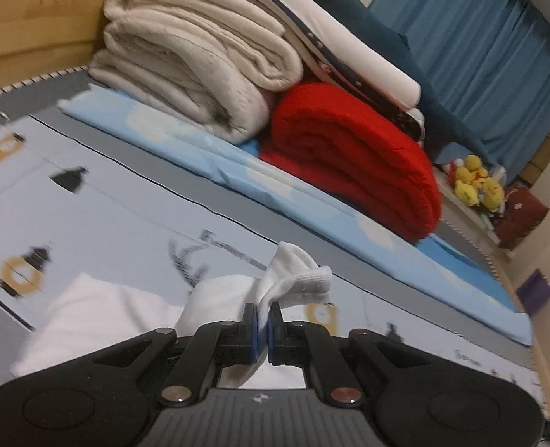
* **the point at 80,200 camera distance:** 34.9 cm
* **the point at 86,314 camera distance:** 24.7 cm
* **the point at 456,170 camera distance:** 134.5 cm
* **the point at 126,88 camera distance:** 62.5 cm
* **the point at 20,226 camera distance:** 26.2 cm
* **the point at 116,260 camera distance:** 31.8 cm
